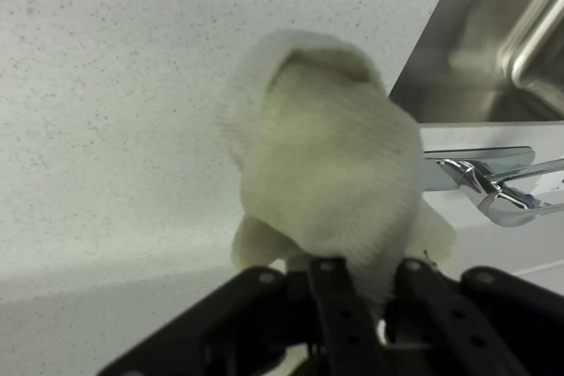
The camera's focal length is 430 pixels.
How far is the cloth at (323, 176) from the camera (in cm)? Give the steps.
True size ≈ 6.4 cm
Edge pixels: (241, 204), (421, 143)
Size in the image = √((421 - 241)² + (204 - 143)²) = 190 px
Depth = focal length × true size / size in the image = 430 × 6.4 / 190 = 14.5 cm
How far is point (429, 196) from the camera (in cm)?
58.7
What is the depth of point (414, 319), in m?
0.11
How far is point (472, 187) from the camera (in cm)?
54.6
